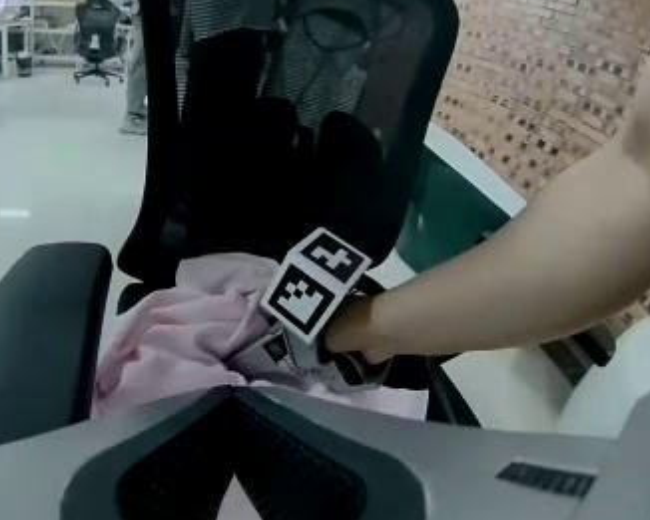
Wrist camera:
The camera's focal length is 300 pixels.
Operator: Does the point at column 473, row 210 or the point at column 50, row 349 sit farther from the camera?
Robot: The point at column 473, row 210.
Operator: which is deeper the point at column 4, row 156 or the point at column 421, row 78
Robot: The point at column 4, row 156.
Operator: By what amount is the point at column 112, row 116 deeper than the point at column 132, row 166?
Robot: 43.2cm.
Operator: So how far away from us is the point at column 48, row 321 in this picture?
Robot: 13.0cm.
